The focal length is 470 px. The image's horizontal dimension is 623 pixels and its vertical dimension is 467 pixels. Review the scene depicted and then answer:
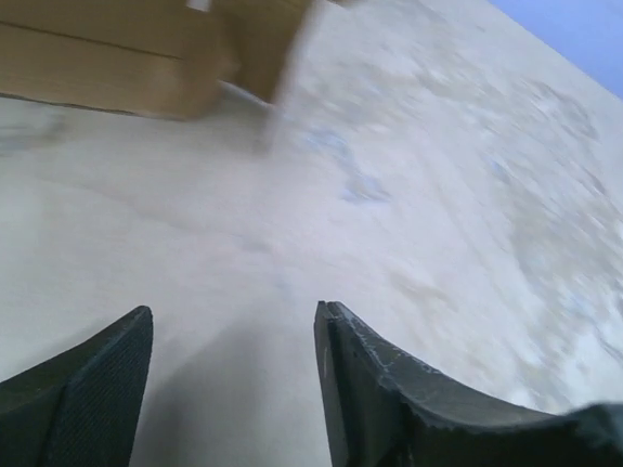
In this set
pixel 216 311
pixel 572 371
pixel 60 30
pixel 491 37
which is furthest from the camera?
pixel 491 37

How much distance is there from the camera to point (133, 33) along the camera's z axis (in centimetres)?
22.1

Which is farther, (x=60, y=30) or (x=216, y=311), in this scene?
(x=60, y=30)

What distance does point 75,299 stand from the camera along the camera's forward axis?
15.9cm

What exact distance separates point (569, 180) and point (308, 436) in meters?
0.277

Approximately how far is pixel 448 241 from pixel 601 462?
0.739ft

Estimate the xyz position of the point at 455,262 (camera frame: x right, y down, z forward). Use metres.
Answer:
(0.074, 0.015, 0.251)

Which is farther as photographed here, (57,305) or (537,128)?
(537,128)

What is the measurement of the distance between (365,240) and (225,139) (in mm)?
86

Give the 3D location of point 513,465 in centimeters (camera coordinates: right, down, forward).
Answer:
(2.0, 2.3, 4.8)

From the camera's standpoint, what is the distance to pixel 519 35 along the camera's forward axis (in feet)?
1.561

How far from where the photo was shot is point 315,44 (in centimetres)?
31.9

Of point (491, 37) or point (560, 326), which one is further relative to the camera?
point (491, 37)

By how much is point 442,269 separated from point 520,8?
16.64 inches

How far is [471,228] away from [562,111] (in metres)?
0.207

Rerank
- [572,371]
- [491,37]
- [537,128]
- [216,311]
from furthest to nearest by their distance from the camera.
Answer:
1. [491,37]
2. [537,128]
3. [572,371]
4. [216,311]

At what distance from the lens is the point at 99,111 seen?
0.211 metres

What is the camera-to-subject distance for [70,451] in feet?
0.263

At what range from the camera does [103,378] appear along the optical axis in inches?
3.79

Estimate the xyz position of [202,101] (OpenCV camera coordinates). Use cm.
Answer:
(-5.7, -6.9, 23.8)

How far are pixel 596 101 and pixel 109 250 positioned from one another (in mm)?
453

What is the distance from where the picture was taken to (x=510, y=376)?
0.728ft

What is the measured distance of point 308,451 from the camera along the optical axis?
6.47 inches
